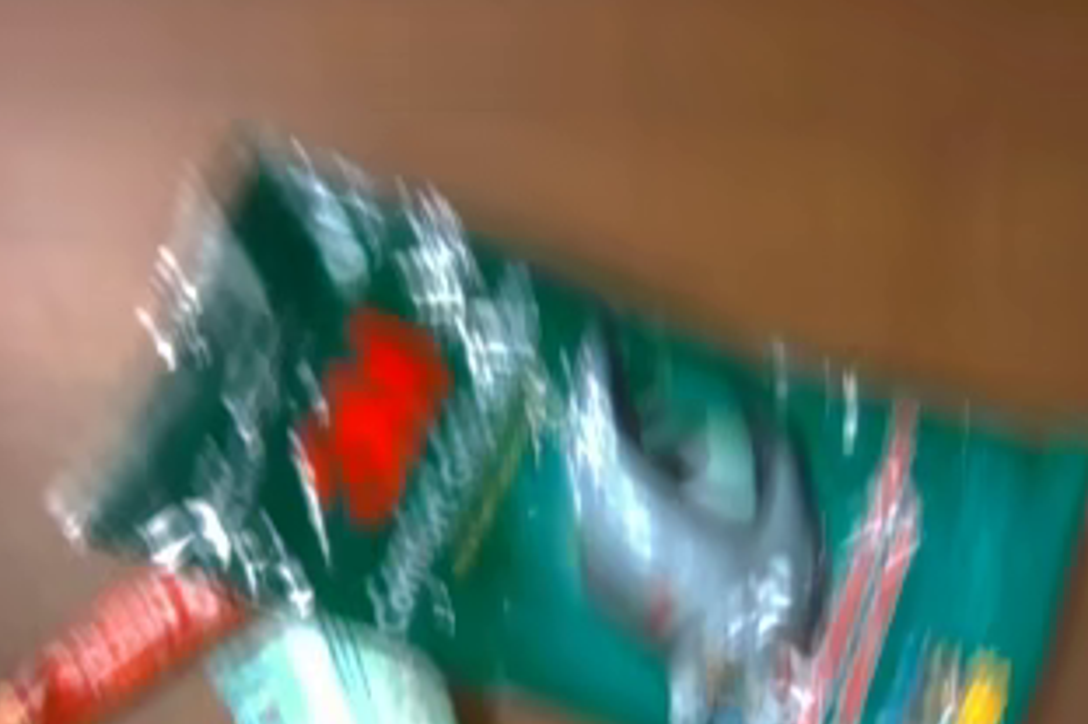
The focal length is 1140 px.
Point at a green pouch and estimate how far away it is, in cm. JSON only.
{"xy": [715, 543], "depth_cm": 34.8}
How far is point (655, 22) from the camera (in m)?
0.394
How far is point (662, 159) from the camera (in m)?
0.389
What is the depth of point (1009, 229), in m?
0.369
